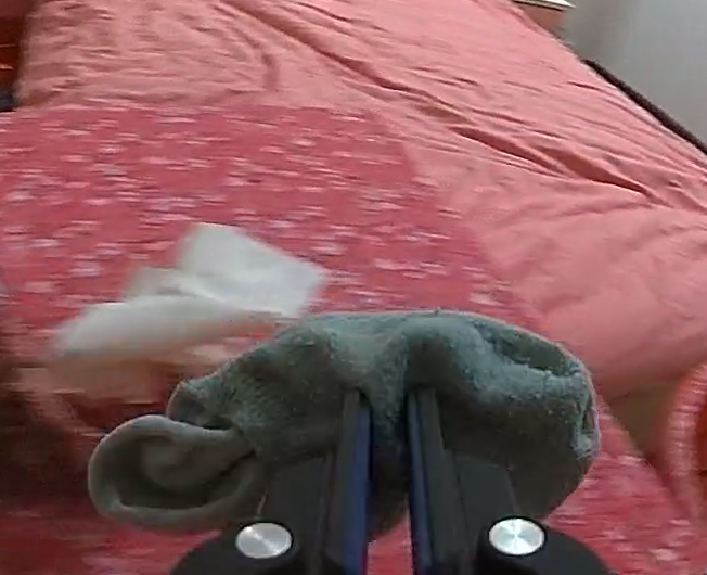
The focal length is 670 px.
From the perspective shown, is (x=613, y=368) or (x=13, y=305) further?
(x=613, y=368)

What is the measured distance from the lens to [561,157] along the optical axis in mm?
1171

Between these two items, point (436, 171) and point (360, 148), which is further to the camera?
point (436, 171)

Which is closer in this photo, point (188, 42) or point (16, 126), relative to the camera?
point (16, 126)

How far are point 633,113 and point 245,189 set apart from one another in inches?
52.28

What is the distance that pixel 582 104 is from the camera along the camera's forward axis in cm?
141.4

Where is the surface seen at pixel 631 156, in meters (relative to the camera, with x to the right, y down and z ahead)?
(0.562, -0.262, 1.250)

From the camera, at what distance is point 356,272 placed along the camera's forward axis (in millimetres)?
389

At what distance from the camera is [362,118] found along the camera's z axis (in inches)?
21.35

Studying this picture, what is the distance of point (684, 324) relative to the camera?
0.849 metres

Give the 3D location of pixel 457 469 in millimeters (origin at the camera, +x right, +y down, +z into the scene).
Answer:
(15, 26, 92)

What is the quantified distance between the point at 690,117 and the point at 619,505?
2811mm

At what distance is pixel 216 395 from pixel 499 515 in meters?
0.056

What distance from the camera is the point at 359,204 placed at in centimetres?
44.4

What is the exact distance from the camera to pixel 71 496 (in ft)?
0.785

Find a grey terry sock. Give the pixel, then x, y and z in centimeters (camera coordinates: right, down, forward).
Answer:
(395, 379), at (0.7, 1.6, 11.3)

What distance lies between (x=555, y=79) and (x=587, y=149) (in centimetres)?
37.2

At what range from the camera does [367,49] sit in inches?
55.00
